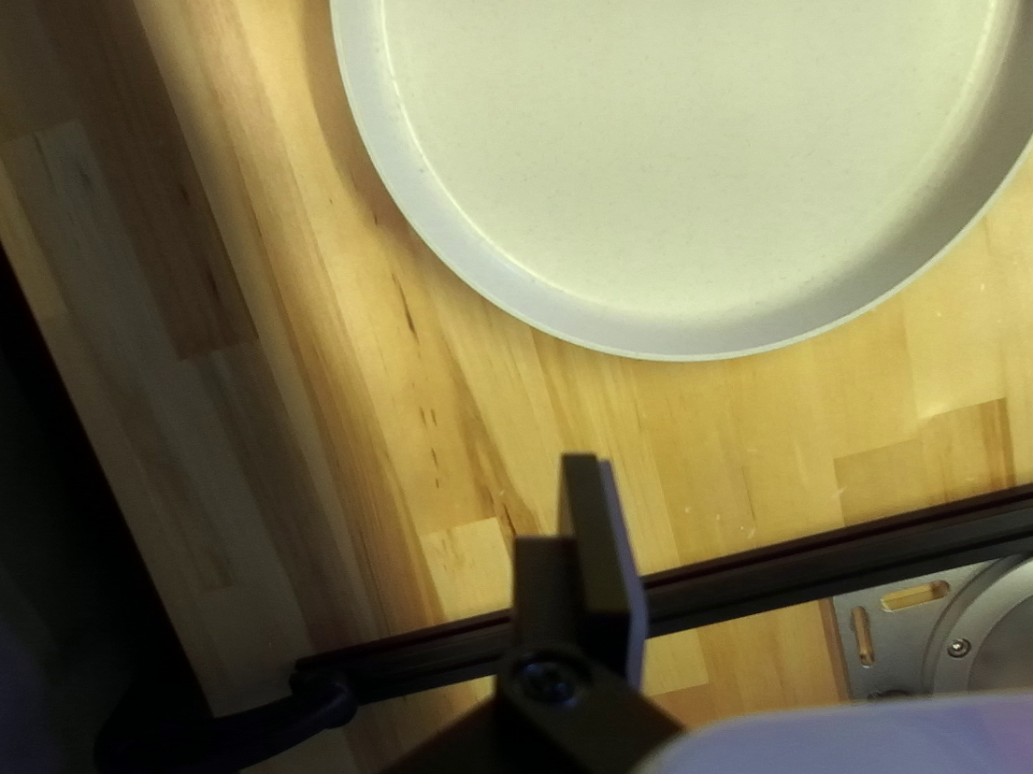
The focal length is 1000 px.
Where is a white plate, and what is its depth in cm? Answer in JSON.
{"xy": [691, 150], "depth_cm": 36.1}
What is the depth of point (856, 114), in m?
0.357
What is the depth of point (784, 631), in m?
0.436
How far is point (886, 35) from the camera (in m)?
0.348
